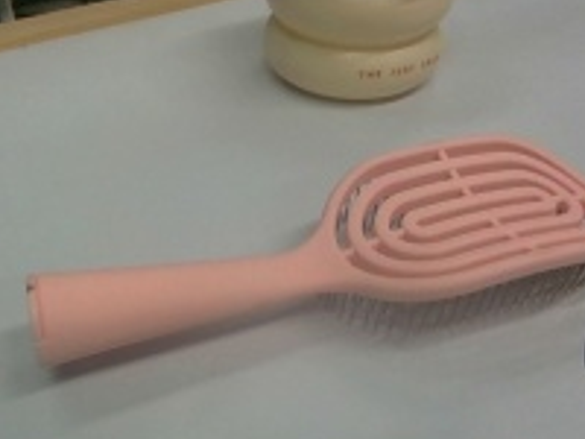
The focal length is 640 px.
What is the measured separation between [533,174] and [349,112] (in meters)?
0.118

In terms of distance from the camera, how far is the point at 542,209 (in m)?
0.246

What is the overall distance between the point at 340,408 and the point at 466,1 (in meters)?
0.362

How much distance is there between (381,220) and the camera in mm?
238

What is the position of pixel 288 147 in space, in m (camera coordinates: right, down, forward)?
(-0.003, -0.036, 0.324)

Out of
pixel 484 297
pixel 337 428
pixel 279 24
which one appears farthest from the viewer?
pixel 279 24

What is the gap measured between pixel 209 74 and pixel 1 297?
7.74 inches

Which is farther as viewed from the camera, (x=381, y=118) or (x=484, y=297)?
(x=381, y=118)

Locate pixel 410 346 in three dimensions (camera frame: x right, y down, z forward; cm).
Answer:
(4.1, 4.5, 23.2)

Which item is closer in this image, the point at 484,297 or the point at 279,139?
the point at 484,297

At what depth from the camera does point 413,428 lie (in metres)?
0.207

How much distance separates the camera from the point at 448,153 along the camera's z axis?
0.862 feet

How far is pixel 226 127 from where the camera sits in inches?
13.23

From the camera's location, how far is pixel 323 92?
354 mm

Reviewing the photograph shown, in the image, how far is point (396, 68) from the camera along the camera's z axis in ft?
1.133

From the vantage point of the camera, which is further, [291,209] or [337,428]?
[291,209]

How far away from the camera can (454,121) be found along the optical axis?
1.148 ft

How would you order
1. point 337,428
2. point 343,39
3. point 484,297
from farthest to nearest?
point 343,39 → point 484,297 → point 337,428

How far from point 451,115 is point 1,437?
10.69 inches

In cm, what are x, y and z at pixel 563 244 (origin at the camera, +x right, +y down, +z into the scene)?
(9.1, 0.9, 22.9)

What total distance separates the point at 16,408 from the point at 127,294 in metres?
0.054

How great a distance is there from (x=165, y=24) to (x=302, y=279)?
0.278 meters

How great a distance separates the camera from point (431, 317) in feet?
0.797
